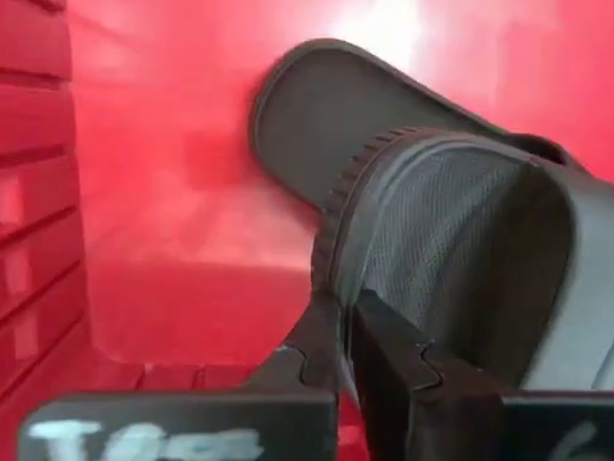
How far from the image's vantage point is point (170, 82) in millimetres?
214

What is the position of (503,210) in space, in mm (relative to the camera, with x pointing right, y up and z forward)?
(63, 6, 132)

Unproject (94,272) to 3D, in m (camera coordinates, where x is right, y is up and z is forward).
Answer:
(-0.121, -0.024, 0.234)

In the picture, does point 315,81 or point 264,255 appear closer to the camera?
point 315,81

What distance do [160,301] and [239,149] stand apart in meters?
0.102

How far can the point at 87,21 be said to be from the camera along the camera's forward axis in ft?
0.655

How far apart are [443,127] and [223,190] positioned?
0.410 feet

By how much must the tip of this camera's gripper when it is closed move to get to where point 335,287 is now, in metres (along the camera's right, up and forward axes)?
(-0.003, 0.005, -0.007)

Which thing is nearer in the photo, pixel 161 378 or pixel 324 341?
pixel 324 341

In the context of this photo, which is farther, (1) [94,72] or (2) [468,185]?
(1) [94,72]

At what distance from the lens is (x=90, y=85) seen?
0.208 metres

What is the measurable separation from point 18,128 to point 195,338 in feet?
0.484

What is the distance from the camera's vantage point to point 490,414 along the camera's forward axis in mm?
39

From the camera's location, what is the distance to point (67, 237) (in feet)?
0.694

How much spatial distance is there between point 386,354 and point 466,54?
217 millimetres

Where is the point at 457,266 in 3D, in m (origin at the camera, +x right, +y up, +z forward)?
(0.050, -0.012, 0.138)

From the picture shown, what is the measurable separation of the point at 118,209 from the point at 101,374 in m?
0.096

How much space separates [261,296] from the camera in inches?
10.02

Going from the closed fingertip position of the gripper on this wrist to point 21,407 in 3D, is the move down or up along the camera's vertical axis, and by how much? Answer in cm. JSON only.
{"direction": "down", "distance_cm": 5.8}

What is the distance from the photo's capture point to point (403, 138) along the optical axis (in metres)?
0.123

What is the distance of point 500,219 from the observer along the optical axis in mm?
133

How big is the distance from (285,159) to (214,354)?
13.2 cm

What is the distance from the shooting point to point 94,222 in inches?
8.93

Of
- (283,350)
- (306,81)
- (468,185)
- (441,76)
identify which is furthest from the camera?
(441,76)

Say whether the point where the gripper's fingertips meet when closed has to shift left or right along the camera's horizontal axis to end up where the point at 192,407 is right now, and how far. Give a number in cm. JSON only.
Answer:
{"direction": "left", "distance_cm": 2.0}

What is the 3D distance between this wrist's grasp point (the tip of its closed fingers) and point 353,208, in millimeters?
25

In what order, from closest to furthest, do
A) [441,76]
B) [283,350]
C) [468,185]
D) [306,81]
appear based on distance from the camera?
[283,350], [468,185], [306,81], [441,76]
